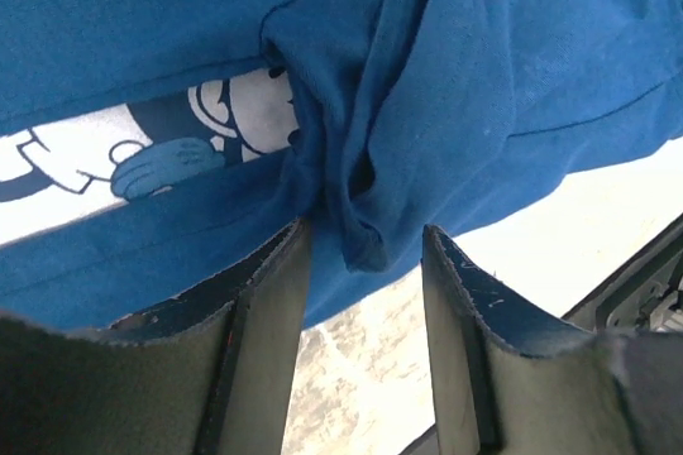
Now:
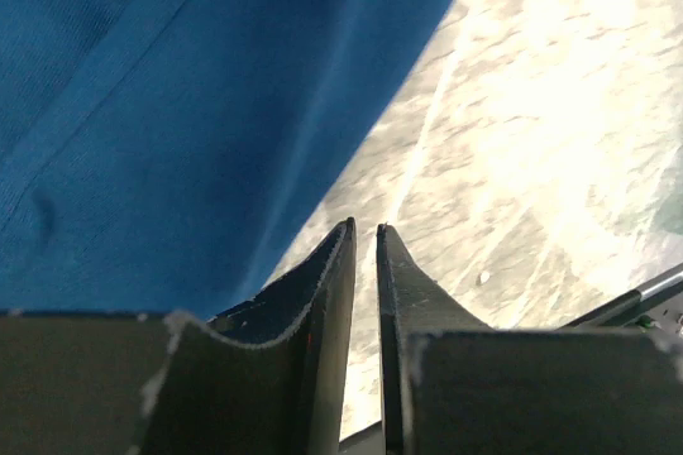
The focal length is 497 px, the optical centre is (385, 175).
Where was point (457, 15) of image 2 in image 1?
hidden
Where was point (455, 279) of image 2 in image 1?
hidden
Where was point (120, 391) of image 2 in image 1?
on the gripper
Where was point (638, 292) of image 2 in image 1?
out of view
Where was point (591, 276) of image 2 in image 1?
[629, 219]
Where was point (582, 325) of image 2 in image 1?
[634, 264]
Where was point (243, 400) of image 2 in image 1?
on the gripper
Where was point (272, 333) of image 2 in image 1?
on the gripper
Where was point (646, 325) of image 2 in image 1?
out of view
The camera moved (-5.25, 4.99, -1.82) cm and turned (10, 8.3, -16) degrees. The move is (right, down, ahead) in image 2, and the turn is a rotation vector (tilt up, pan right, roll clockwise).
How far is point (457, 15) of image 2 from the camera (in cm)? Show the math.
Match in image 1: hidden, so can't triangulate
Estimated depth ≈ 19.3 cm
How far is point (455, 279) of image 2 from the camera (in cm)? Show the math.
Match in image 1: hidden, so can't triangulate
Estimated depth ≈ 25.7 cm
